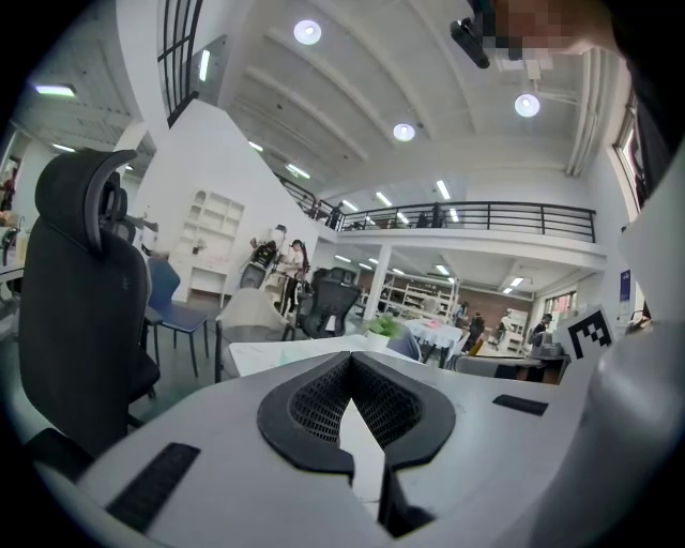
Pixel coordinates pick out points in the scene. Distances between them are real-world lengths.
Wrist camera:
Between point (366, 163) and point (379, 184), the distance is 1.18 m.
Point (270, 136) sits 4.37 m from the camera.
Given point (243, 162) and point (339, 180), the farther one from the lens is point (339, 180).
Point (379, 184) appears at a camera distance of 5.45 m.
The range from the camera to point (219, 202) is 2.91 m.
